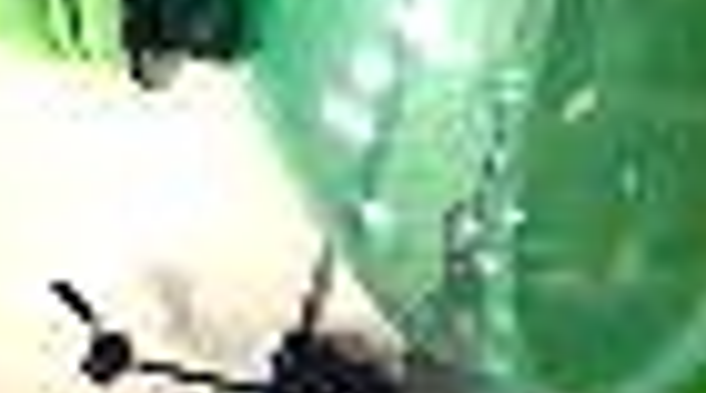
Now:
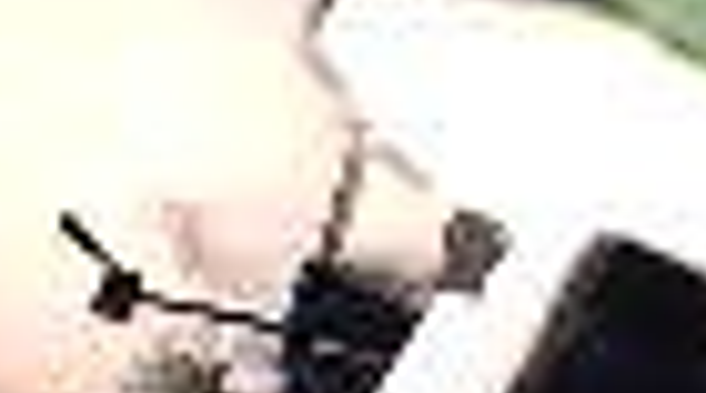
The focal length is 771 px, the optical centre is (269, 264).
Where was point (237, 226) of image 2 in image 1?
[225, 292]
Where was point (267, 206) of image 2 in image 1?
[255, 276]
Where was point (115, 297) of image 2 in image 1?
[103, 359]
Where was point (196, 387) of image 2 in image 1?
out of view
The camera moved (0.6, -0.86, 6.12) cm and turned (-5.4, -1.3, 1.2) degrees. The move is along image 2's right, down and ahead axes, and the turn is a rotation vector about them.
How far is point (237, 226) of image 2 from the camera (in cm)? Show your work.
Match in image 1: (225, 292)
Lens distortion: small
Corrected for the turn = (225, 292) rotated by (5.4, 1.3, -1.2) degrees = (242, 220)
Disparity in y = 220 - 226 = -6 px, too small to triangulate
Depth by eye ≈ 125.5 cm
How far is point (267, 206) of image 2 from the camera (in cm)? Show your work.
Match in image 1: (255, 276)
Lens distortion: small
Corrected for the turn = (255, 276) rotated by (5.4, 1.3, -1.2) degrees = (272, 203)
Disparity in x = 272 - 267 = 5 px, too small to triangulate
Depth by eye ≈ 117.3 cm
